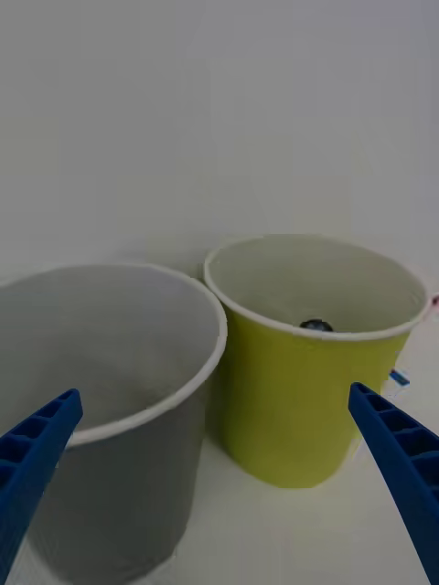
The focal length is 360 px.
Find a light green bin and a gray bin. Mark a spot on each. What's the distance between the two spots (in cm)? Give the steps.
Light green bin: pixel (293, 411), depth ≈ 32.0 cm
Gray bin: pixel (119, 458), depth ≈ 20.1 cm
Difference across the image ≈ 12.3 cm
Depth difference = 32.0 − 20.1 = 11.9 cm
Total distance = √(difference across the image² + depth difference²) = √(12.3² + 11.9²) = 17.1 cm
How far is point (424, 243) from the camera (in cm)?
61.4
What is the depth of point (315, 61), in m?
0.39
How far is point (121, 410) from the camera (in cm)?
38.0
